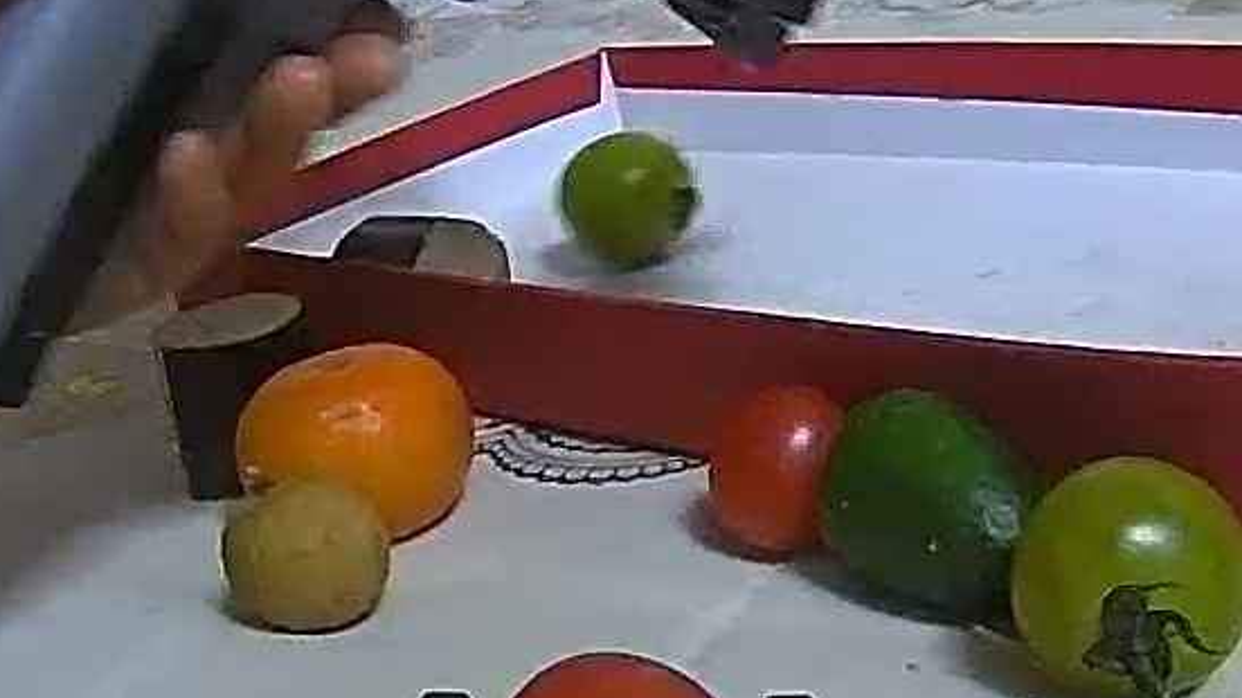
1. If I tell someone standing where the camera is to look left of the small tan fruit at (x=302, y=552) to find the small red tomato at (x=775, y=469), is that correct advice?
no
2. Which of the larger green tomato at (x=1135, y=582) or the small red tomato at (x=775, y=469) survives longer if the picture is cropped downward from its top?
the larger green tomato
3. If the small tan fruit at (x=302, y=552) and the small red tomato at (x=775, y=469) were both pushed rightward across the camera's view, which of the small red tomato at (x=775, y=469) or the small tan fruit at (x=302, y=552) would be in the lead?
the small red tomato
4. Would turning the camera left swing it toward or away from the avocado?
away from
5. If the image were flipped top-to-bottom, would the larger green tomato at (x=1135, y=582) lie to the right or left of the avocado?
right
